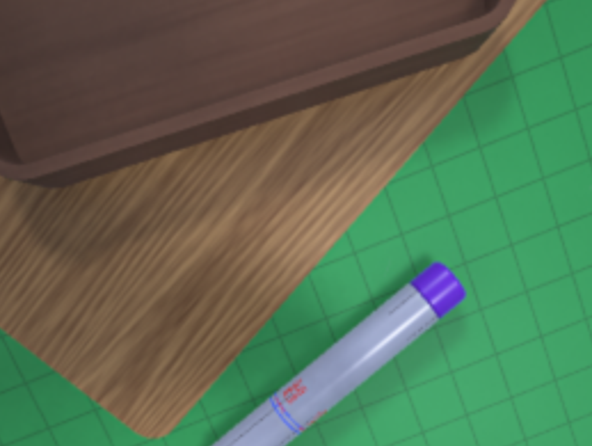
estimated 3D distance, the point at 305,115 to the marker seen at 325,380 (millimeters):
89
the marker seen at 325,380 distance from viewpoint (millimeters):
169
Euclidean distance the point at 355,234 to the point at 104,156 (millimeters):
82
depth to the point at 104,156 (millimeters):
172
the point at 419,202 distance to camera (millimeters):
188
